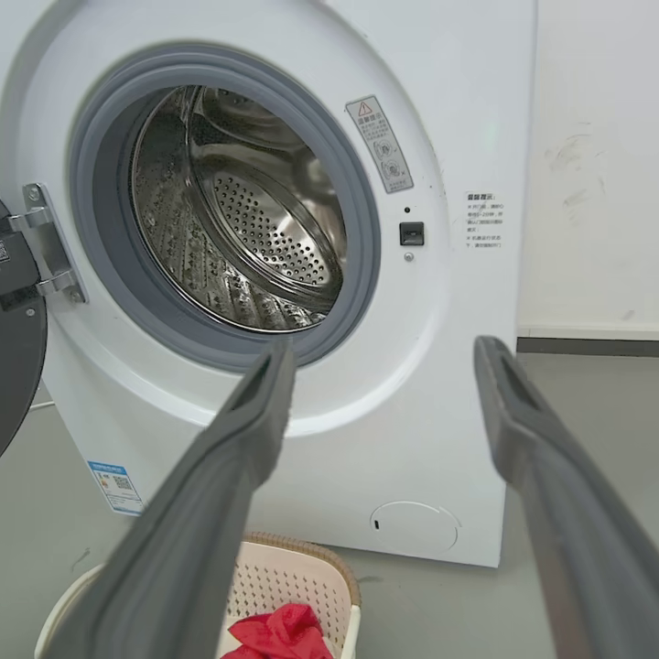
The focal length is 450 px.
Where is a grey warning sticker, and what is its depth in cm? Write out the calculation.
Location: (366, 113)
Edge pixels: (359, 99), (403, 189)
Span in pixels = √((403 - 359)² + (189 - 99)²) = 100 px
Physical span ≈ 8.2 cm
Distance from the camera = focal length · physical span / span in pixels = 450 · 8.2 / 100 = 36.9 cm
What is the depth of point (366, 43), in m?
0.339
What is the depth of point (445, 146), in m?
0.359
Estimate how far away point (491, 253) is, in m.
0.393
